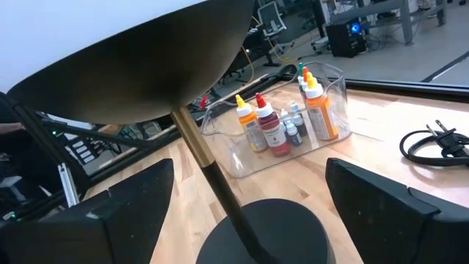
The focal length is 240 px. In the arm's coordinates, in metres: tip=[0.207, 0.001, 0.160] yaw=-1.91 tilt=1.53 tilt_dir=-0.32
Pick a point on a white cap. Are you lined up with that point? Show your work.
White cap: at (313, 92)
Where the gripper would land if lowered straight down: below the picture
Offset right in the picture ≈ 0.090 m
Offset up in the picture ≈ 0.287 m
Picture right, in the arm's axes = (cos(yaw), sin(yaw)) = (cos(-1.91), sin(-1.91)) = (-0.333, -0.943)
Picture up, in the arm's axes = (-sin(yaw), cos(yaw)) = (0.943, -0.333)
Move = offset right × picture right + offset up × picture up = 0.090 × (-0.333, -0.943) + 0.287 × (0.943, -0.333) = (0.241, -0.180) m
Target = tip + move = (0.207, 0.001) + (0.241, -0.180) = (0.448, -0.179) m
Distance to move = √(0.241² + (-0.180)²) = 0.301 m
Lined up (within 0.02 m)? 0.301 ≥ 0.02, so no
